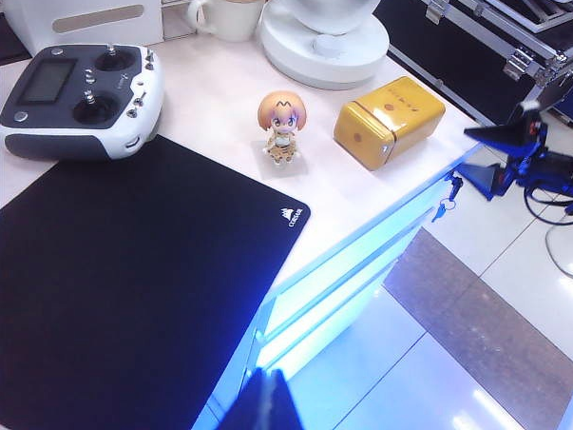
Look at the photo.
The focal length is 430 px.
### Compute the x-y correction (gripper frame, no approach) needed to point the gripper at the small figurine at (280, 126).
28 mm left, then 81 mm down

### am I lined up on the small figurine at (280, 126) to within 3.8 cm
no

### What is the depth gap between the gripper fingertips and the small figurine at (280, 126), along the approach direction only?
~403 mm

